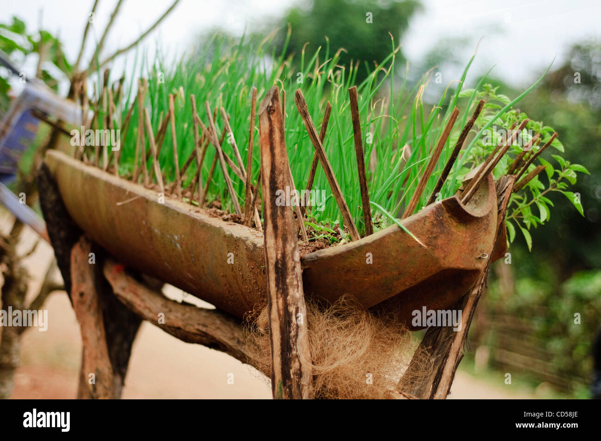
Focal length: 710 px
How wide does the wooden stick at (x=283, y=264) measure?
[A] 0.06 m
[B] 0.13 m
=> [A] 0.06 m
Is it the wooden stand at (x=214, y=328) or the tangled dry fibers at (x=348, y=350) that's farther from the camera?
[A] the wooden stand
[B] the tangled dry fibers
=> [A] the wooden stand
Can you measure the wooden stand at (x=214, y=328) to the tangled dry fibers at (x=348, y=350)?
[A] 0.08 m
[B] 0.30 m
[C] 0.57 m
[D] 0.15 m
=> [C] 0.57 m
